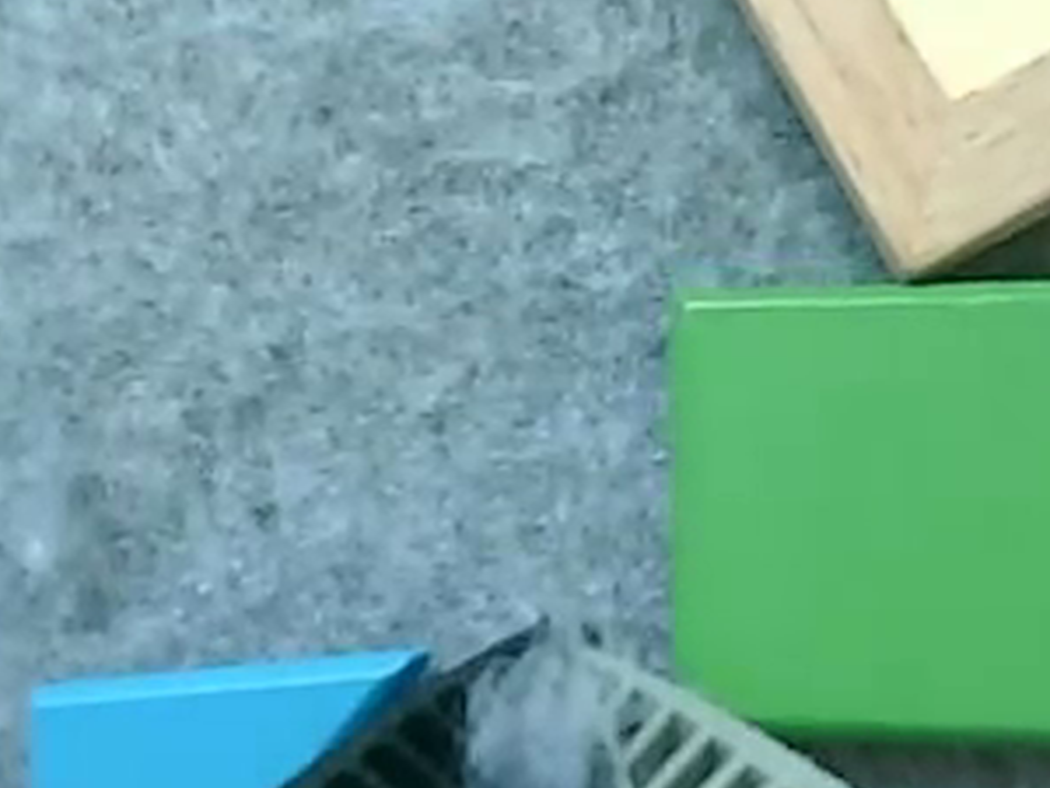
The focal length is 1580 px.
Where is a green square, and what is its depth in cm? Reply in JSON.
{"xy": [901, 513], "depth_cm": 12.0}
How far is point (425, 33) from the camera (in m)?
0.14
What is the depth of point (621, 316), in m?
0.13
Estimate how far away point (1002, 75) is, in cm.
12.6
